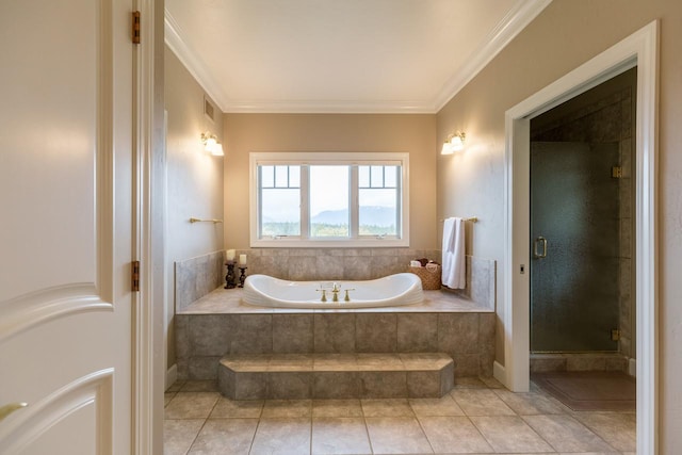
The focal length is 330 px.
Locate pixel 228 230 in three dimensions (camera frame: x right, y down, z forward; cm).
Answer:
(-132, 4, 383)

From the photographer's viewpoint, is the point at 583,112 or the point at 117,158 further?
the point at 583,112

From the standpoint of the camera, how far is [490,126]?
2.67 m

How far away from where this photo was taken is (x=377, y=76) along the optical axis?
122 inches

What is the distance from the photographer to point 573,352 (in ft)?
9.32

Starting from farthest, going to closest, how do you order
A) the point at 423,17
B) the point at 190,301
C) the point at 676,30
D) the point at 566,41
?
the point at 190,301 → the point at 423,17 → the point at 566,41 → the point at 676,30

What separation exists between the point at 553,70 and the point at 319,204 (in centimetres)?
260

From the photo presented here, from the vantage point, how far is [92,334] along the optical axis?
0.84 meters

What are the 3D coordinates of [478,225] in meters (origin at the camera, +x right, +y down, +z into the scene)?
(1.21, -0.02, 2.87)

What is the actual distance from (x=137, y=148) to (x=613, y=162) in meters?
3.54

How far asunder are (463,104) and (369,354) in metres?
2.47

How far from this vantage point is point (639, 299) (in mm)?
1350

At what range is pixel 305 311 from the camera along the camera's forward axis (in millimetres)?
2627

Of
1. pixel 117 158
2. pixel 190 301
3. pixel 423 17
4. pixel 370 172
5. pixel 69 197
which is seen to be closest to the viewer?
pixel 69 197

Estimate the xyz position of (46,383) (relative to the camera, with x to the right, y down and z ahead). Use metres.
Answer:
(-0.65, 0.34, 0.71)

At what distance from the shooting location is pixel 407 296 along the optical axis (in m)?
2.85

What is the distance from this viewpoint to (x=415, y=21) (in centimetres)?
227

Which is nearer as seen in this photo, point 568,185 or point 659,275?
point 659,275

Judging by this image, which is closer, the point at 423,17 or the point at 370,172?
the point at 423,17

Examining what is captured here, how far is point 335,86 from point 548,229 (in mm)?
2415

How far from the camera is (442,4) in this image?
210 cm

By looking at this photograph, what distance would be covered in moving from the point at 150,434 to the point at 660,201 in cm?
204

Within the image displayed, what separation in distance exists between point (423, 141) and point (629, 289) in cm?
240
